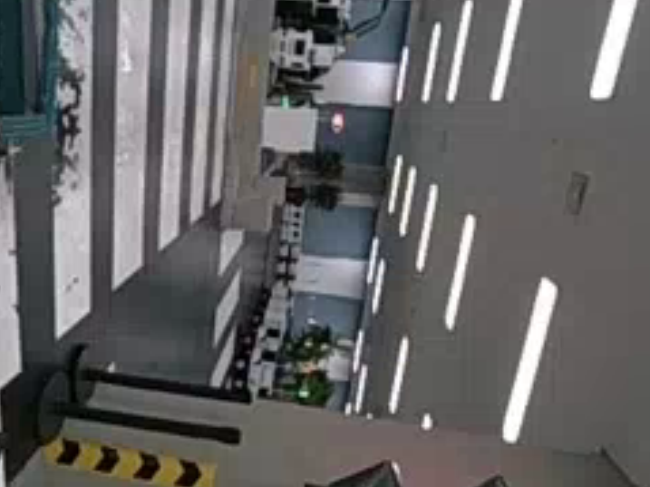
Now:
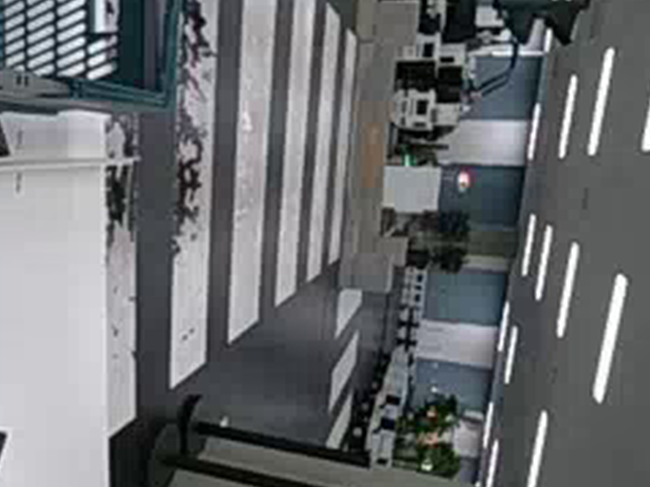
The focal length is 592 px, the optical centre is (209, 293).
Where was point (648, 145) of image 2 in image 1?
[497, 95]
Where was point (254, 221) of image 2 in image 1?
[135, 166]
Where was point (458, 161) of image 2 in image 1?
[333, 102]
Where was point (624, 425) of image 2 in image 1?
[468, 349]
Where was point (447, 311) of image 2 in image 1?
[323, 246]
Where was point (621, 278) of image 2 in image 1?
[470, 218]
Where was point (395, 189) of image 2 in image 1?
[274, 129]
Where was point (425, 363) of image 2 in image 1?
[303, 296]
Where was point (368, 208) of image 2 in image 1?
[248, 149]
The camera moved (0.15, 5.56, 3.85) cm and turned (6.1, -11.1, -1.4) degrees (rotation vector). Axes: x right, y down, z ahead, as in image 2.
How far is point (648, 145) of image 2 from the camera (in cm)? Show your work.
Same point in image 1: (497, 95)
Lens distortion: small
With the camera's turn undone = (497, 95) rotated by (-6.1, 11.1, 1.4) degrees = (648, 152)
Shift in y = 152 − 145 = 7 px, too small to triangulate
Depth ≈ 527.9 cm
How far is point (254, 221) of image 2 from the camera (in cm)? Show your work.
Same point in image 1: (135, 166)
Lens distortion: small
With the camera's turn undone = (135, 166) rotated by (-6.1, 11.1, 1.4) degrees = (253, 231)
Shift in y = 231 − 221 = 10 px
Pixels from centre = 231 − 293 = -62 px
Depth = (focal length × move down − pixels from centre × move ahead) / shift = (592 × 5.56 − (-62) × 3.85) / 10 = (3291.52 − (-238.7)) / 10 = 3530.22 / 10 = 353.0 cm
